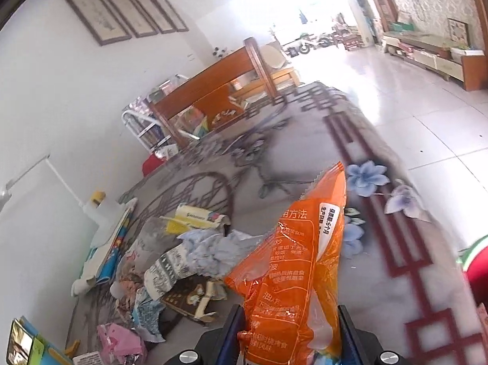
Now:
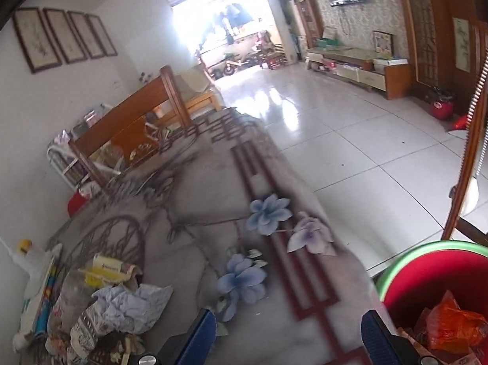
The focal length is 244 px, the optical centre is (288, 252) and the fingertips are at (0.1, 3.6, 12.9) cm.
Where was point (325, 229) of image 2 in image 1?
[418, 199]
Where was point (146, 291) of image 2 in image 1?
[238, 237]
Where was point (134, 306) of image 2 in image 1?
[224, 249]
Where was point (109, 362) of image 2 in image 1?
[184, 304]
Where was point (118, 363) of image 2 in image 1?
[194, 306]
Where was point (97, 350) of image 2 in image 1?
[172, 292]
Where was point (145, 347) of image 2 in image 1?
[227, 295]
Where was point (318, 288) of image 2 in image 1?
[414, 249]
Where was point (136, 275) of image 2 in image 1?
[224, 224]
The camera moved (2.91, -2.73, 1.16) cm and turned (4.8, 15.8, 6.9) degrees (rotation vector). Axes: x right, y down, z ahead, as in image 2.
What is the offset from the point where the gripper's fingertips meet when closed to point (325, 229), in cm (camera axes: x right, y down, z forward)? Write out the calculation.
Same point in image 1: (418, 199)
Lens distortion: too large to triangulate
Estimated depth: about 25.8 cm
Right of the camera = (x - centre x) * depth / focal length = (325 - 288) * 25.8 / 244 = 3.9 cm
Down from the camera = (y - centre y) * depth / focal length = (229 - 252) * 25.8 / 244 = -2.4 cm
From the fingertips = (right, down, depth) - fingertips = (3.9, -2.4, 25.8) - (0.1, 3.6, 12.9) = (3.8, -6.0, 12.9) cm
If I closed now, would that point be between the fingertips? no
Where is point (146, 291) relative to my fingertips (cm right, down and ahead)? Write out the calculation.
Same point in image 1: (238, 237)
Lens distortion: too large to triangulate
Estimated depth: about 23.2 cm
Right of the camera: about -15.6 cm
Down from the camera: about 4.3 cm
From the fingertips = (right, down, depth) - fingertips = (-15.6, 4.3, 23.2) - (0.1, 3.6, 12.9) = (-15.7, 0.7, 10.3) cm
If I closed now, would that point be between the fingertips? no
